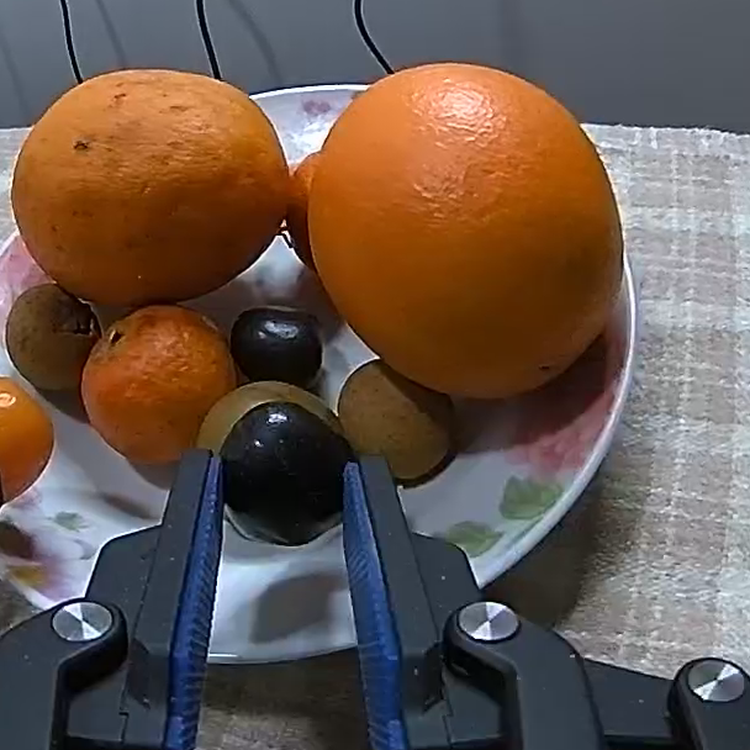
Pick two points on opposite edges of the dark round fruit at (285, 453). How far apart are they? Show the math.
Actual size ≈ 2.5 cm
Endpoints: (270, 541), (295, 403)
Apparent size = sqrt((295 - 270)^2 + (541 - 403)^2) = 140 px
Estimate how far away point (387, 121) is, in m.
0.143
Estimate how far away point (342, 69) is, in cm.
47.5
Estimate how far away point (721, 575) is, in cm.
13.5
